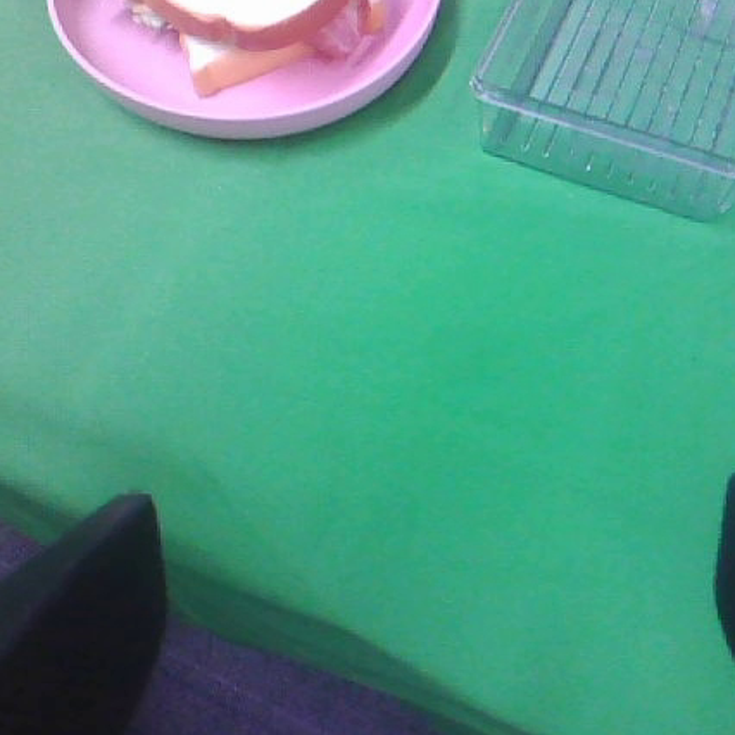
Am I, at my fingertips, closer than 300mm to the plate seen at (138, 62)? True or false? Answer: false
